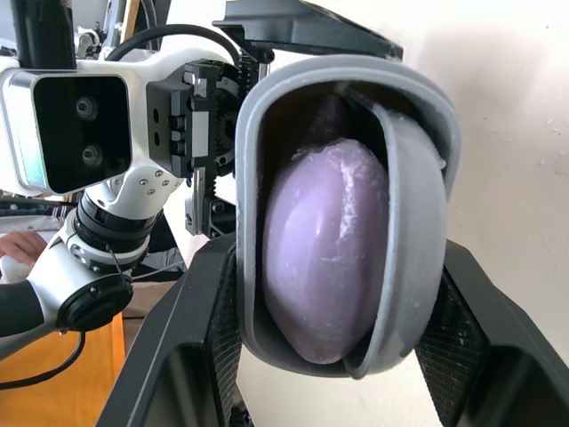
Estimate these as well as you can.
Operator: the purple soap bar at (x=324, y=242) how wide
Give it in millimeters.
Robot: 22 millimeters.
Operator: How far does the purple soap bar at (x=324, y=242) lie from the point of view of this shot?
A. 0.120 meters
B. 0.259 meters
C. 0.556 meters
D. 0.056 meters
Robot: D
